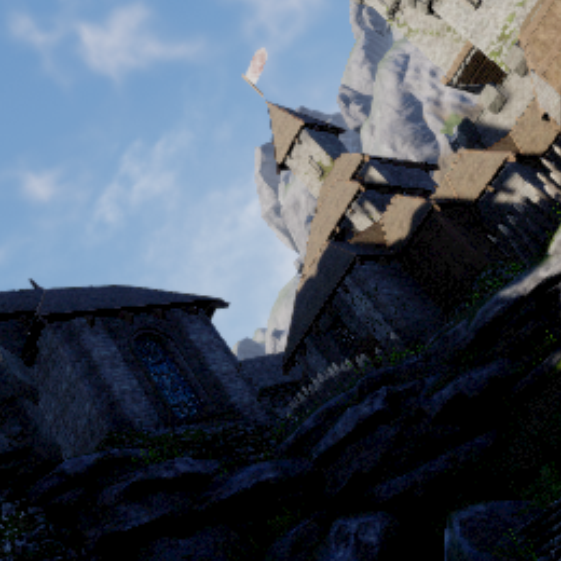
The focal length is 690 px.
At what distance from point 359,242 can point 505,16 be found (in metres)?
28.9

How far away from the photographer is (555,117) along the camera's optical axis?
94.2ft

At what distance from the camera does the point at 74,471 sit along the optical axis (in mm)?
18998

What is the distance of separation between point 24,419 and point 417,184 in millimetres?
28501

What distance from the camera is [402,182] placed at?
41091mm

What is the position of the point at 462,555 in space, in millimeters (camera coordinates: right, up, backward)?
(3767, -5607, -13423)

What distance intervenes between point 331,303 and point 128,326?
9.41 meters

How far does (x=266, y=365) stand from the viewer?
4601cm

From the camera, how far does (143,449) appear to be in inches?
800

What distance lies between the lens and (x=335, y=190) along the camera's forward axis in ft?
131

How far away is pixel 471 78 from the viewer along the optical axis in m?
57.3

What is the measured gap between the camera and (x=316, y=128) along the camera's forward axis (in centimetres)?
4868

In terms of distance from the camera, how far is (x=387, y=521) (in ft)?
57.9

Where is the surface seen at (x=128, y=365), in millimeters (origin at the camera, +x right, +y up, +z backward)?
(-4767, -2859, -23884)

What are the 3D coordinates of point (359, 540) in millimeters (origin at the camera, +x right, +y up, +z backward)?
(2059, -6475, -16831)

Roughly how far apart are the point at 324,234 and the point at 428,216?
10.1 m
